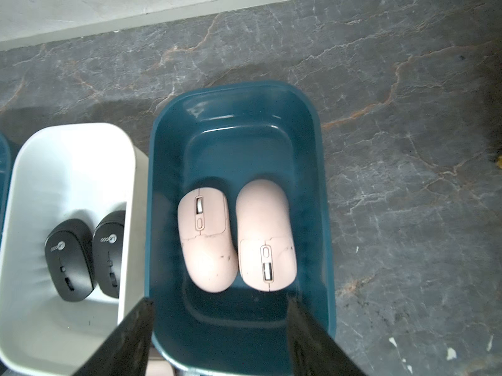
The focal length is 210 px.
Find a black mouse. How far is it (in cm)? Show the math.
Position in the image: (68, 243)
Edges: (46, 262), (91, 258)
Apparent size = sqrt((91 - 46)^2 + (262 - 258)^2) = 45 px
Physical size ≈ 5.4 cm
Depth = focal length * physical size / apparent size = 210 * 5.4 / 45 = 25.2 cm
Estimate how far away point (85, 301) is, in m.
0.276
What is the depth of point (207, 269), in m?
0.216
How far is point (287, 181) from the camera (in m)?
0.243
